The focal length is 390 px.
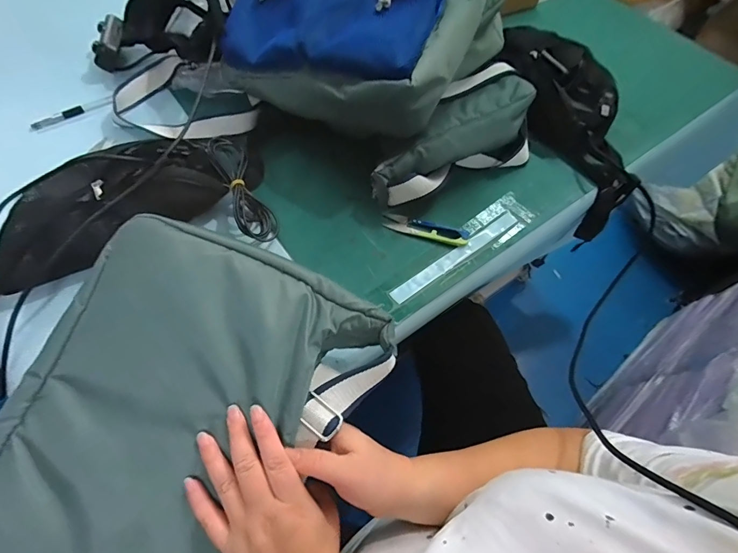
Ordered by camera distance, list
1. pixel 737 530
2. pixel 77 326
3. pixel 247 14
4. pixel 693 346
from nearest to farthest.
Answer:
pixel 737 530, pixel 77 326, pixel 247 14, pixel 693 346

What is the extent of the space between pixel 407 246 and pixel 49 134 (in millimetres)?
574

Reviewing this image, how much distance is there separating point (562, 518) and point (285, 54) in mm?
557

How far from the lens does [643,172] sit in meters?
1.263

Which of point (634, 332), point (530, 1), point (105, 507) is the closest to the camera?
point (105, 507)

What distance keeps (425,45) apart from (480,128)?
12.6cm

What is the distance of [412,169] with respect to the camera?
1.689ft

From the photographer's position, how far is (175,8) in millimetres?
677

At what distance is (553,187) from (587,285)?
0.854 metres

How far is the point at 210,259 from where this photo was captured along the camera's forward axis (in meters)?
0.366

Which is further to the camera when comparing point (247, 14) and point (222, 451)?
point (247, 14)

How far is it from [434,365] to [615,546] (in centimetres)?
44.0

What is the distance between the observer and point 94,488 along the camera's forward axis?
31.2cm

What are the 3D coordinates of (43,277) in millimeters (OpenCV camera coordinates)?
(-351, 1, 419)

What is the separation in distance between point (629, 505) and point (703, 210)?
136.3cm

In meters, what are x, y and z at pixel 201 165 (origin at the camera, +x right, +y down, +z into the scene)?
(-0.213, -0.141, 0.495)

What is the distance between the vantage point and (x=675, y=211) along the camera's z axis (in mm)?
1255

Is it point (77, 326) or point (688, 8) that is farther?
point (688, 8)

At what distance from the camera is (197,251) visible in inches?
14.48

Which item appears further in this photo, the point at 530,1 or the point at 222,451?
the point at 530,1

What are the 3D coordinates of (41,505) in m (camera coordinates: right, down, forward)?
(-0.254, 0.178, 0.301)

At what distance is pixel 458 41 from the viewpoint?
491 millimetres

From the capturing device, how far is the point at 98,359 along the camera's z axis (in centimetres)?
33.7
